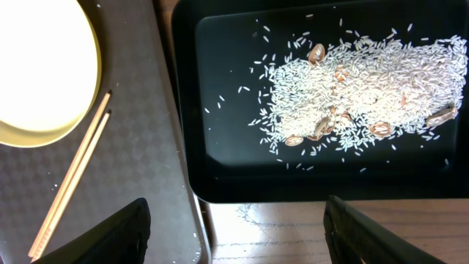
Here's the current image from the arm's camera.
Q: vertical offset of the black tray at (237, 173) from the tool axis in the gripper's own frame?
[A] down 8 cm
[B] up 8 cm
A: [A] down 8 cm
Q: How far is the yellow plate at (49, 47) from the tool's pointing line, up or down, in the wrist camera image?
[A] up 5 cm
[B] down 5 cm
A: [A] up 5 cm
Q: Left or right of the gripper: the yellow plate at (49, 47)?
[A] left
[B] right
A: [A] left
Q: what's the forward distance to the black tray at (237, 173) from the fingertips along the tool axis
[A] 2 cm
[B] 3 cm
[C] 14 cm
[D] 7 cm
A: [C] 14 cm
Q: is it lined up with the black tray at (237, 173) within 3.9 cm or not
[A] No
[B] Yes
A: [A] No
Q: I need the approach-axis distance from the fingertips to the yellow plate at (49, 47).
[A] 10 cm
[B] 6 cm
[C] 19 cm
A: [C] 19 cm
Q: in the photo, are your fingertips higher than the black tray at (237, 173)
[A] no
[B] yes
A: [A] no
